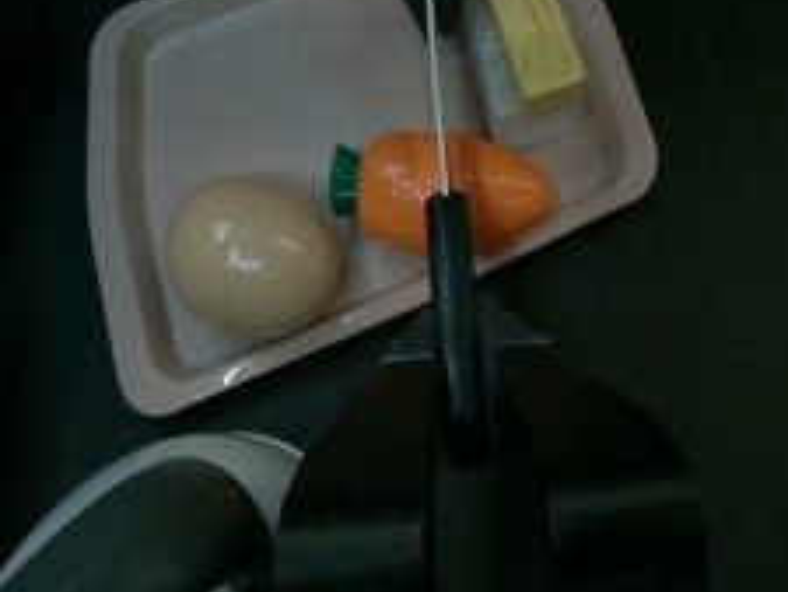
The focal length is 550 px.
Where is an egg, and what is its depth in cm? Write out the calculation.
Pixel: (246, 257)
Endpoints: (166, 257), (337, 257)
Apparent size = 337 - 166 = 171 px
Physical size: about 6.1 cm
Depth = focal length * physical size / apparent size = 550 * 6.1 / 171 = 19.6 cm
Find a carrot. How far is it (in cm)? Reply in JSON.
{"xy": [390, 187], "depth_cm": 20.6}
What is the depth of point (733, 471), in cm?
20.6
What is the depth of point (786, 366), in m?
0.217
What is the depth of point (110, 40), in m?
0.254
